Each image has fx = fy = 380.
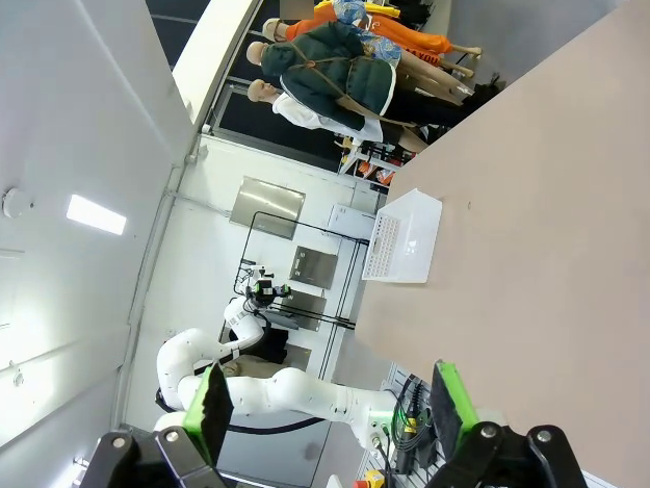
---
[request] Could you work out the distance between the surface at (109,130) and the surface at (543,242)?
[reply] 2.60 m.
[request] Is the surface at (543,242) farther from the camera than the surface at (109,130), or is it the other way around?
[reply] The surface at (109,130).
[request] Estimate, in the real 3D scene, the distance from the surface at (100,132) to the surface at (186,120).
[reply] 1.62 m.
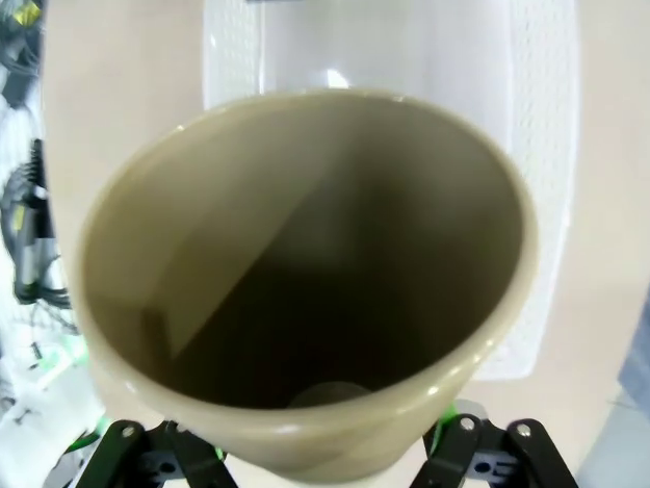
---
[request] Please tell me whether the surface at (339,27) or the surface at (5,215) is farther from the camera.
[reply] The surface at (5,215).
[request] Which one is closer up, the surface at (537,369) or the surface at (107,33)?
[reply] The surface at (107,33).
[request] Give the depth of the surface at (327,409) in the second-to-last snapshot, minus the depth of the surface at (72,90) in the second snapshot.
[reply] 0.71 m.
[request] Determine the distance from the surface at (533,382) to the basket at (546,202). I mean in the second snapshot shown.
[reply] 0.18 m.
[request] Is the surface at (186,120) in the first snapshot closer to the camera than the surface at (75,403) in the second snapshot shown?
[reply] No.
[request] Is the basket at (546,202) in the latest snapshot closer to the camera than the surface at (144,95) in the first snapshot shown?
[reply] Yes.
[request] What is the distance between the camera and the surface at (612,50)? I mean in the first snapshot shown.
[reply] 0.36 m.
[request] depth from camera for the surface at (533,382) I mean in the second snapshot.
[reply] 0.32 m.
